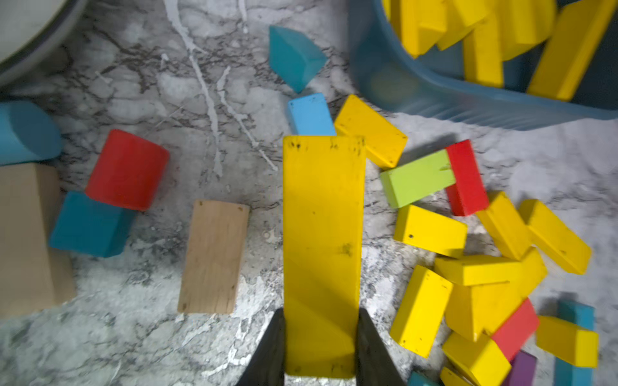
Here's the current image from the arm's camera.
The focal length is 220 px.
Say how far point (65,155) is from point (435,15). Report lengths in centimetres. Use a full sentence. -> The distance from point (65,155) to point (435,15) is 26.7cm.
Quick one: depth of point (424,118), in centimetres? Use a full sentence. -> The distance from the camera to point (424,118) is 19.4cm.
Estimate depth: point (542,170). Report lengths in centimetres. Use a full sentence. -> Relative to the camera, point (542,170) sits at a depth of 22.8cm.
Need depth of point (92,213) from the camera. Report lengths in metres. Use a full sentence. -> The range from the camera to point (92,213) is 0.120m.
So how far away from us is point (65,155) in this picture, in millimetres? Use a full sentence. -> Measured from the camera, point (65,155) is 130mm away.
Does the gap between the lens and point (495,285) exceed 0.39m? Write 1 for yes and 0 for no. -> 0
